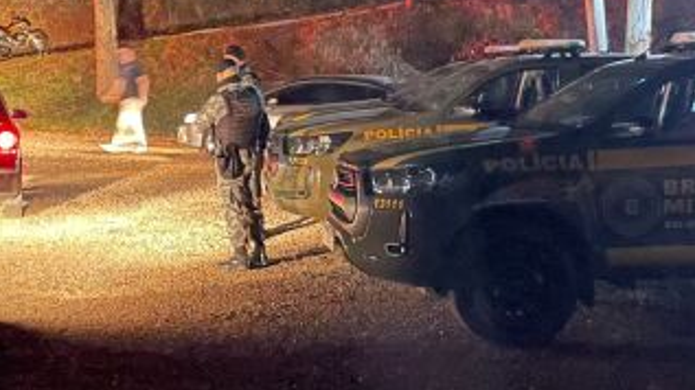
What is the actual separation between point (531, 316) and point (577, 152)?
106 cm

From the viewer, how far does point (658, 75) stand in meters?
8.06

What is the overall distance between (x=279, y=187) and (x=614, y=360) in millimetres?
4987

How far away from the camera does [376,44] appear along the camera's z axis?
108ft

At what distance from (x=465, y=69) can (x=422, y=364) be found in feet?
19.1

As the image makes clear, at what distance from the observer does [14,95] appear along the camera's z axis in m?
30.1

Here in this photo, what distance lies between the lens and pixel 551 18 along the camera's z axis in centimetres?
3457

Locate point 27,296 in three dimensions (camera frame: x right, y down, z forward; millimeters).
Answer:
(-2441, 778, 9388)

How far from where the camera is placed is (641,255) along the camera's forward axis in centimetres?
776

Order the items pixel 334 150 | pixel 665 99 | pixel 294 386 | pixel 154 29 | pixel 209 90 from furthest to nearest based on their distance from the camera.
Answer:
1. pixel 154 29
2. pixel 209 90
3. pixel 334 150
4. pixel 665 99
5. pixel 294 386

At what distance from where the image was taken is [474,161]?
305 inches

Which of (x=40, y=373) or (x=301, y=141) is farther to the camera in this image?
(x=301, y=141)

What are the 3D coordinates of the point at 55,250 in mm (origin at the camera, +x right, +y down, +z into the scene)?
(-2724, 523, 11498)

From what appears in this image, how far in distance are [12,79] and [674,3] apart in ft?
62.5

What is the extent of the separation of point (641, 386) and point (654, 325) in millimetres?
1504

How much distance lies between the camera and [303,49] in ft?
107

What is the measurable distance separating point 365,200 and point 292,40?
82.1 ft

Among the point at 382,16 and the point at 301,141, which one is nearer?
the point at 301,141

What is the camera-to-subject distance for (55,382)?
686cm

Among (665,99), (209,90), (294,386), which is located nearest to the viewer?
(294,386)

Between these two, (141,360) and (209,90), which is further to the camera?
(209,90)

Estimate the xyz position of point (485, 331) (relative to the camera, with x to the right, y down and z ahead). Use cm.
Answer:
(86, 85, 789)

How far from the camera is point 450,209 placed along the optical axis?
7.74m
